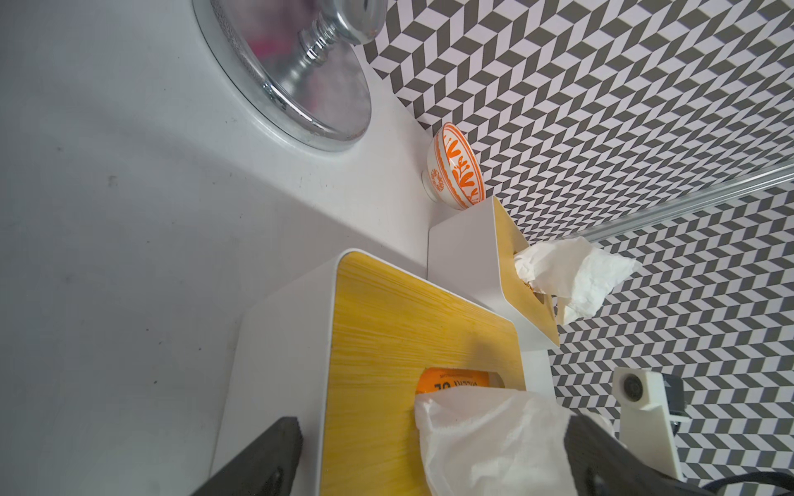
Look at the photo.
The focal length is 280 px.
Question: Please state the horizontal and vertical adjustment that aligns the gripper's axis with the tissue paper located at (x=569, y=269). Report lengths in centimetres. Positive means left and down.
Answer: -16.8, 5.8

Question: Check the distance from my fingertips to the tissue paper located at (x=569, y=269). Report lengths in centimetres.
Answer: 28.3

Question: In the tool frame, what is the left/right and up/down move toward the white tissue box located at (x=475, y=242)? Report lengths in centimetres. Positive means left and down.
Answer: -6.2, 3.0

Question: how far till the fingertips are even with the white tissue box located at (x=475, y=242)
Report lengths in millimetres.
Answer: 229

